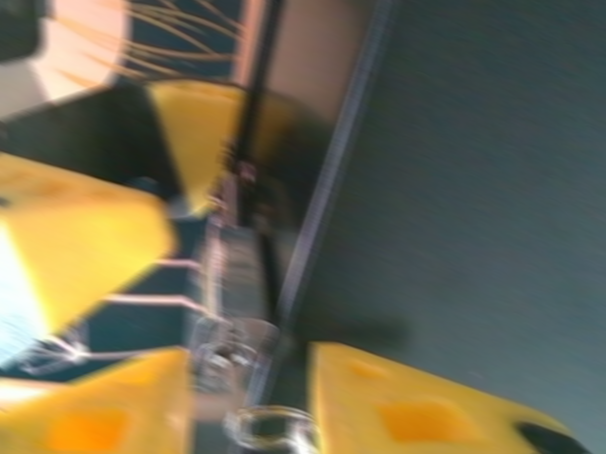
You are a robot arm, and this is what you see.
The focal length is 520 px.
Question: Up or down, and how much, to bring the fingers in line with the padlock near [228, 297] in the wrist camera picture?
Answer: up 3 millimetres

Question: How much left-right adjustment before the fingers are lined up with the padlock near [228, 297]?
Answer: left 4 millimetres

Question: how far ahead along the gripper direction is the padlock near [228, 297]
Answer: 18 millimetres

